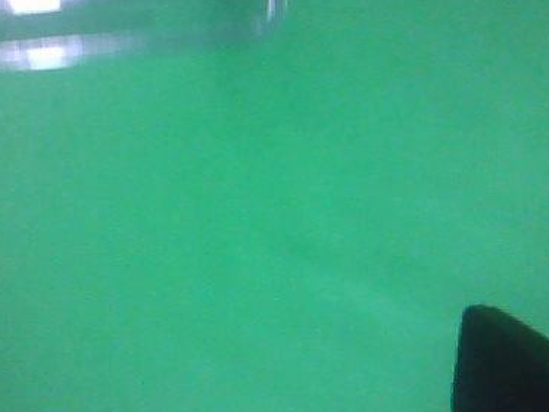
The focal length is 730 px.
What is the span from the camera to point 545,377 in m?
0.098

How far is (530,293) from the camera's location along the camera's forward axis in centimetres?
27.3

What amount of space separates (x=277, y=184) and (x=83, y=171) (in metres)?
0.067

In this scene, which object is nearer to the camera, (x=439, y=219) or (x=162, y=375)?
(x=439, y=219)

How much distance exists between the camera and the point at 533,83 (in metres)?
0.239

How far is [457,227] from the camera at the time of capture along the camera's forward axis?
26.2 centimetres

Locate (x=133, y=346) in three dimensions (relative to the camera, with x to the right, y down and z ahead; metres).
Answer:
(-0.055, 0.054, 0.283)

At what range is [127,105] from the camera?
239 millimetres

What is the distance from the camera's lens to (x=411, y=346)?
28.4 centimetres

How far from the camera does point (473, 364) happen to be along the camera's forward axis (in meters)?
0.116

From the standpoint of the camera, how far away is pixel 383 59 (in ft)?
0.770

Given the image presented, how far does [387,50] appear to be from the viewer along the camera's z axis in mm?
234

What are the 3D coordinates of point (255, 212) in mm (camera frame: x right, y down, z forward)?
(-7, 2, 258)

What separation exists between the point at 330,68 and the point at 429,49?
1.20 inches

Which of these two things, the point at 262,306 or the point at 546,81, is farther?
the point at 262,306

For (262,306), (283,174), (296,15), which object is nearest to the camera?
(296,15)

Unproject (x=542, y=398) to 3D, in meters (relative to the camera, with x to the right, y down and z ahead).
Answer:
(0.033, 0.024, 0.097)

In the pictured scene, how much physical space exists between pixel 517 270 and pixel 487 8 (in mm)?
94

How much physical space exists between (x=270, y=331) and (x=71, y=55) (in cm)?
12.5

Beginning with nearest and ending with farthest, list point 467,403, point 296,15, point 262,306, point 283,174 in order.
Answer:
point 467,403, point 296,15, point 283,174, point 262,306

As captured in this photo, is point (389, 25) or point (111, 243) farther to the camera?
point (111, 243)

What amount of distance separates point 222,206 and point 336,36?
2.75 inches

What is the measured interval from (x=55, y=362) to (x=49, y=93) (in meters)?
0.111
